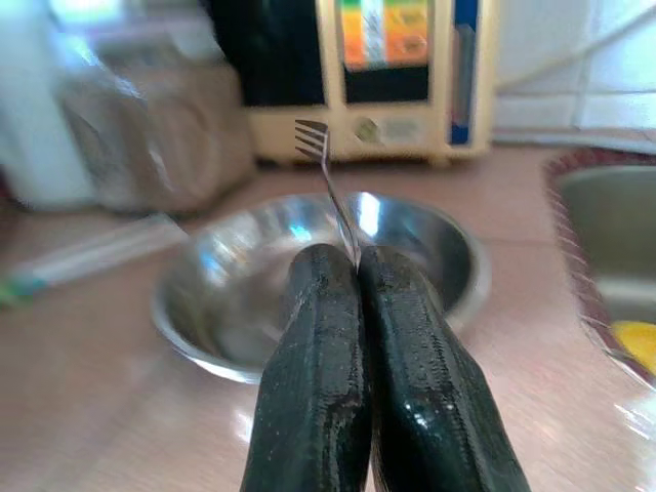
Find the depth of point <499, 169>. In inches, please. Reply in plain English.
From where the picture was taken, point <499, 169> is about 14.5 in away.

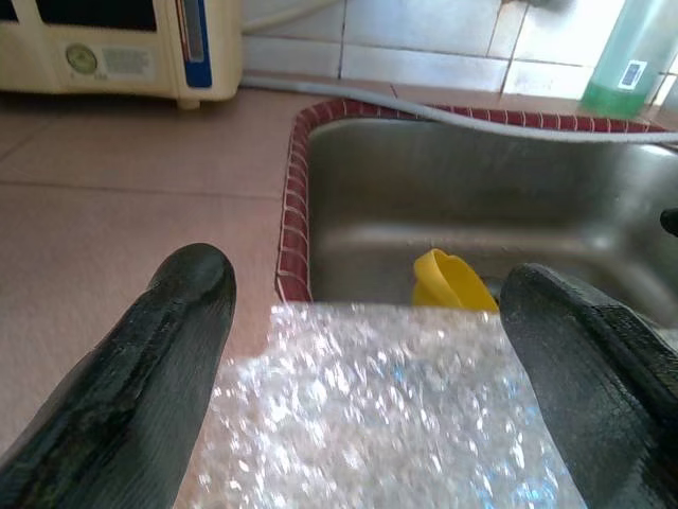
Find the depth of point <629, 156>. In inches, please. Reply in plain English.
From where the picture was taken, point <629, 156> is about 17.4 in away.

